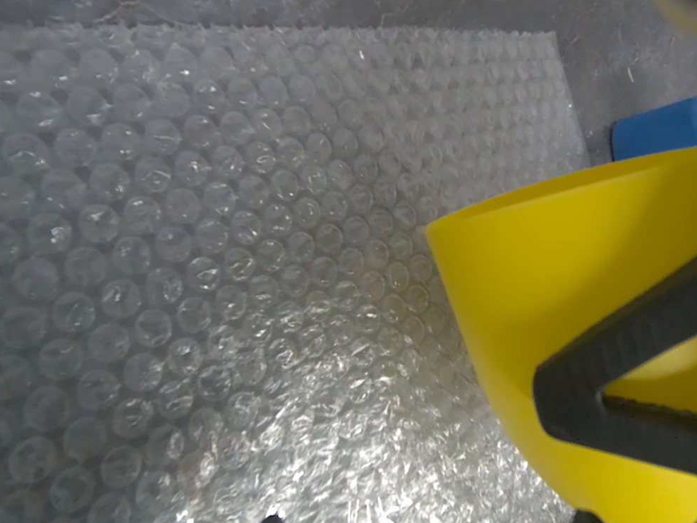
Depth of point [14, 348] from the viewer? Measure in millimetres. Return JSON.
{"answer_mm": 126}

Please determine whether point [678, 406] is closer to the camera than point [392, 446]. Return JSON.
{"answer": true}

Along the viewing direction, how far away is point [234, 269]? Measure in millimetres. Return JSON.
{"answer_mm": 149}

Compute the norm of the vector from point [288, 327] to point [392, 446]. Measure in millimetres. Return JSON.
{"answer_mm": 54}

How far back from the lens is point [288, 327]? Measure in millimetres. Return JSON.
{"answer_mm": 154}

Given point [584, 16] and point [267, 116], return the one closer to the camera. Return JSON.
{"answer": "point [267, 116]"}

